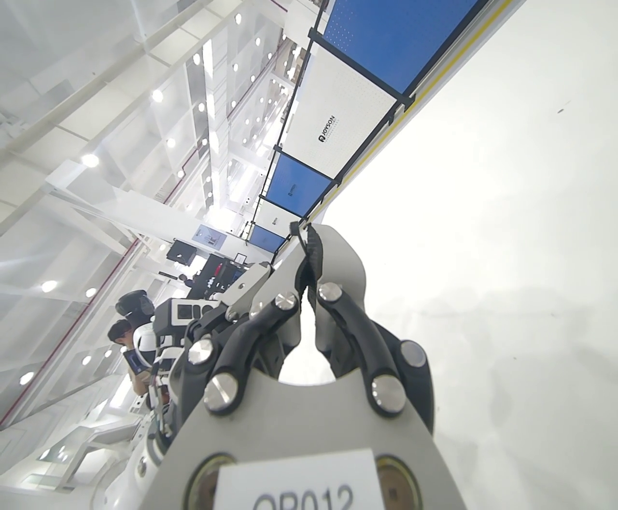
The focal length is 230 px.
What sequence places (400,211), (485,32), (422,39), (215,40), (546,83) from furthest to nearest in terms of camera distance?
(215,40), (422,39), (485,32), (400,211), (546,83)

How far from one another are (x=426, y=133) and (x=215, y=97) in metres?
8.160

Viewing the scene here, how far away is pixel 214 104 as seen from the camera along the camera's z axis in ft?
21.697

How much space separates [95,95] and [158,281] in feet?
15.051

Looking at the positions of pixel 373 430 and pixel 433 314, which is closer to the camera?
pixel 373 430

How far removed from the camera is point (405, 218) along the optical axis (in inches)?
11.62

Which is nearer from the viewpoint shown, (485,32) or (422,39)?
(485,32)

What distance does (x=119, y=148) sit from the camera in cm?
505.5

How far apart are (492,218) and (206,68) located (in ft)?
27.327

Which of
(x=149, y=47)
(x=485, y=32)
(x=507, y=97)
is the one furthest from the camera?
(x=149, y=47)

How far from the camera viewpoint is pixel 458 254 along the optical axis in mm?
199

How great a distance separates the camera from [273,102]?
7.443 metres

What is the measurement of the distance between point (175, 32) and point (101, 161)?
357.9 centimetres

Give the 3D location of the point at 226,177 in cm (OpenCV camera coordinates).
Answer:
(-283.4, -219.0, 714.6)

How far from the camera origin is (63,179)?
13.154 ft

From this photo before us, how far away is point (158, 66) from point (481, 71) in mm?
7108

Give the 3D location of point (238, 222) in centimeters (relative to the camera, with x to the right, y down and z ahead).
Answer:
(-238.7, -67.1, 709.3)

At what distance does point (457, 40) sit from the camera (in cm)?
166.0

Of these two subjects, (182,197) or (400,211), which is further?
(182,197)

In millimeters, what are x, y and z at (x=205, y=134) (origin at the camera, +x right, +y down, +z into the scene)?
(-3510, -3604, 7113)

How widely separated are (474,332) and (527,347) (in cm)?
3.1

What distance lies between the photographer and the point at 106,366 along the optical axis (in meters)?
6.114

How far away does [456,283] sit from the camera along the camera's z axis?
18.9cm
